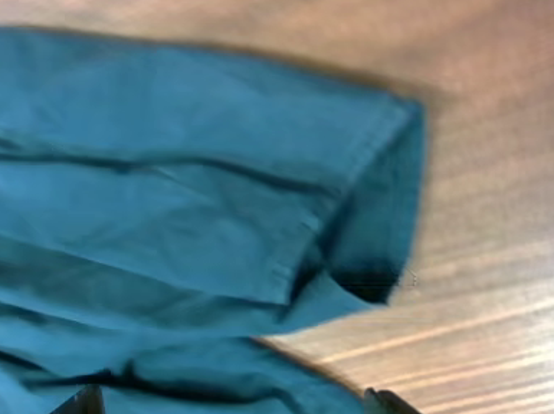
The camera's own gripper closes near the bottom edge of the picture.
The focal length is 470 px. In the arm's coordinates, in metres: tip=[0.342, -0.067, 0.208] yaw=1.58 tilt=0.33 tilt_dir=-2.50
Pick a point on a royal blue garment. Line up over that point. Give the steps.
Royal blue garment: pixel (91, 206)
Spot straight below the gripper: (310, 244)
Error right in the picture ≈ -0.152 m
Error up in the picture ≈ 0.019 m
Picture right, in the arm's axes = (cos(yaw), sin(yaw)) = (cos(1.58), sin(1.58)) = (-0.009, 1.000)
Picture up, in the arm's axes = (-sin(yaw), cos(yaw)) = (-1.000, -0.009)
Move = error right × picture right + error up × picture up = -0.152 × (-0.009, 1.000) + 0.019 × (-1.000, -0.009) = (-0.018, -0.152) m
Target = tip + move = (0.342, -0.067) + (-0.018, -0.152) = (0.324, -0.219) m
Length of the move = √((-0.018)² + (-0.152)²) = 0.153 m
Lined up before the move (within 0.02 m)? 0.153 ≥ 0.02, so no
